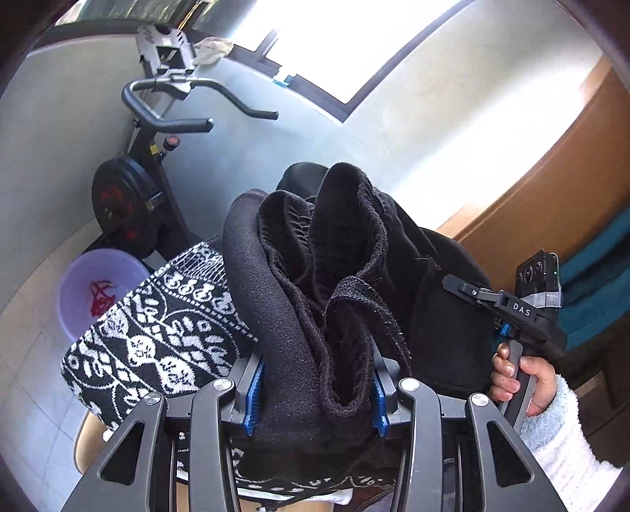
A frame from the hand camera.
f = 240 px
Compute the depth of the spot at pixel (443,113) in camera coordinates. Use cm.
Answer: 64 cm
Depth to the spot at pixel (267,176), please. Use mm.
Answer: 924 mm
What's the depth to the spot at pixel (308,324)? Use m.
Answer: 0.11 m
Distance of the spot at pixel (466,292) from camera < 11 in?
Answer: yes
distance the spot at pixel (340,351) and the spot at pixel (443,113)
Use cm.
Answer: 91 cm
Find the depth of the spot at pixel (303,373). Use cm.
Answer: 9 cm
